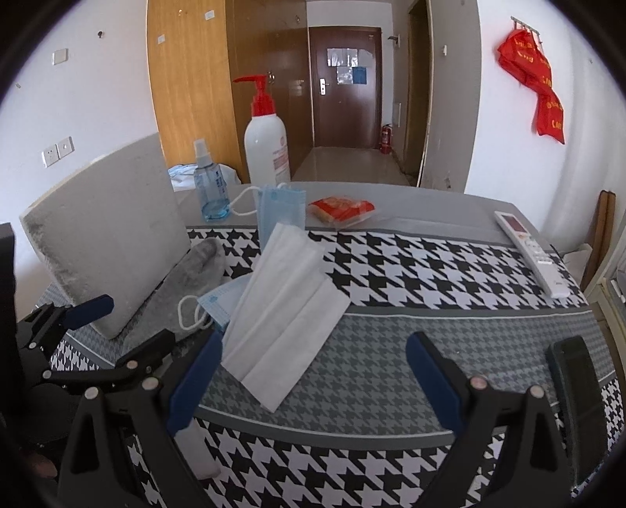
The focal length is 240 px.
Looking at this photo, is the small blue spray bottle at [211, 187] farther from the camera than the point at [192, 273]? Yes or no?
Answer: yes
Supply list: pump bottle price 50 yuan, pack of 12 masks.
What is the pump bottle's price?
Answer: The pump bottle costs 50 yuan.
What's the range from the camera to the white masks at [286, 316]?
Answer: 0.182m
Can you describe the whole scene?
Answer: A table with a patterned covering holds face masks, a pump bottle, a small spray bottle, a red packet, a remote control and a dark phone-like object. Dark gripper jaws with blue pads reach in from the bottom. Behind the table are a wooden cabinet, a hallway with a brown door, and red bags hanging on a white wall.
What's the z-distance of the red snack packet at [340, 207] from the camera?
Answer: 0.298m
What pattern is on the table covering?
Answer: It has a black, white and grey houndstooth pattern.
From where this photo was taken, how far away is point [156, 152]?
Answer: 0.197m
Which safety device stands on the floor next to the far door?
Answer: Extinguisher
